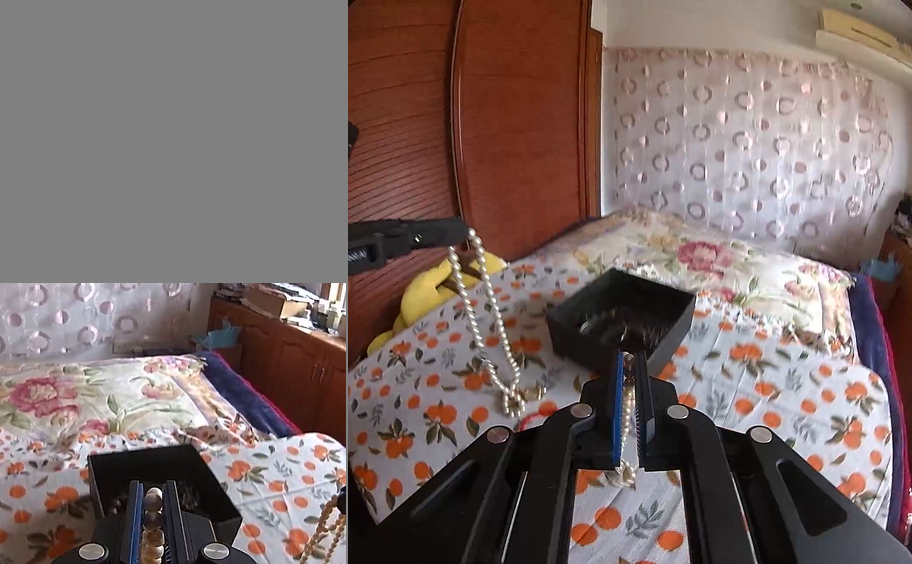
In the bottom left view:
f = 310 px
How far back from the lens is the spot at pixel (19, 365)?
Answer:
131.0 cm
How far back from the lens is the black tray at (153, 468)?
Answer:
37.0 cm
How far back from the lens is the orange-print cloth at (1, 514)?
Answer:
30.9 cm
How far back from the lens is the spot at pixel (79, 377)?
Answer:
125.1 cm
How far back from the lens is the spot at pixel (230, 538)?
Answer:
29.3 cm
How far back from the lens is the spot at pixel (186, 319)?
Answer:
225.9 cm
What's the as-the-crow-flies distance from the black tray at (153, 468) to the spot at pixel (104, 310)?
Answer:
188.3 cm
